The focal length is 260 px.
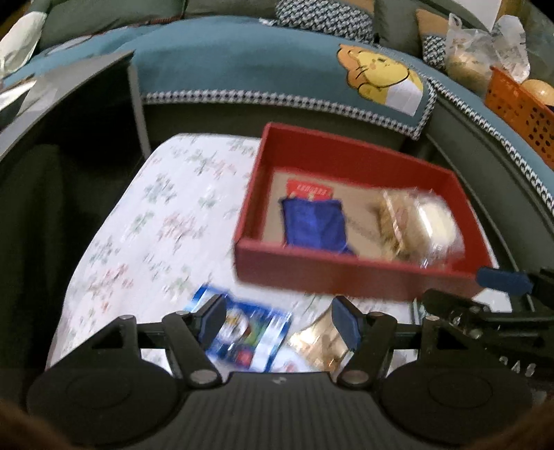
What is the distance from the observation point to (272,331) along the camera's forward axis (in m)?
0.212

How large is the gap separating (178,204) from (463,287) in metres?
0.339

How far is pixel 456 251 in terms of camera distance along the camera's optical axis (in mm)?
236

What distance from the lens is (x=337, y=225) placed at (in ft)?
0.886

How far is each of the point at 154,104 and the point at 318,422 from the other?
60.5 centimetres

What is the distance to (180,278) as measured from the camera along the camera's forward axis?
9.48 inches

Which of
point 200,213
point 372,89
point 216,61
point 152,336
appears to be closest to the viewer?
point 152,336

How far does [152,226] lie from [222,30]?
466 millimetres

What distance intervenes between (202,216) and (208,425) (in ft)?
0.865

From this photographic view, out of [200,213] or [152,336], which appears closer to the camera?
[152,336]

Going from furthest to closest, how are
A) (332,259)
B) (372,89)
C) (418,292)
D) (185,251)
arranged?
(372,89), (185,251), (418,292), (332,259)

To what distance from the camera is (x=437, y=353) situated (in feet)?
0.204

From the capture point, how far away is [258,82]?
452mm

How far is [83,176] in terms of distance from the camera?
372 mm

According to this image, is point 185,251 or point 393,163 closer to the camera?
point 185,251

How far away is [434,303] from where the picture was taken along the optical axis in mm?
139

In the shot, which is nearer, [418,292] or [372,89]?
[418,292]

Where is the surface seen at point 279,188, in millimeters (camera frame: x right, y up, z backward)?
(0, 67, -325)

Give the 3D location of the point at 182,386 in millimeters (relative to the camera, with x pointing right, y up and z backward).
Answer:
(-25, -38, -56)

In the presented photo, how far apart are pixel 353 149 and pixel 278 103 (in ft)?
0.886

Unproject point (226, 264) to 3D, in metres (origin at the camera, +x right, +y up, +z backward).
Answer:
(-0.053, -0.024, -0.256)

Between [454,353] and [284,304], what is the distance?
189 millimetres

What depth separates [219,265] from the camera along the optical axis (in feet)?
0.835
